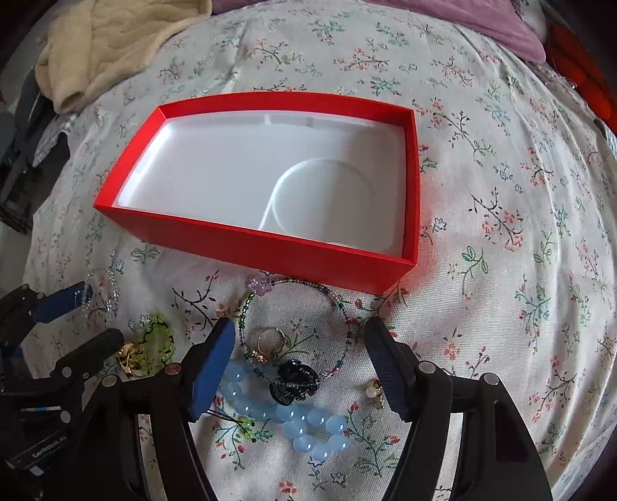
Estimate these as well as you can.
Less than 20 cm from the camera: is that where the red box at 251,246 is?
(A) Yes
(B) No
A
Less than 6 cm from the camera: is that where pixel 268,263 is?
(A) No
(B) Yes
A
Less than 20 cm from the camera: is that where the gold trinket at 128,358 is?
(A) No
(B) Yes
B
Less than 29 cm from the camera: is that where pixel 346,301 is?
(A) Yes
(B) No
A
Less than 6.7 cm from the camera: is that where the dark charm at 294,379 is?
(A) No
(B) Yes
A
Less than 20 cm from the camera: is that where pixel 333,321 is?
(A) Yes
(B) No
A
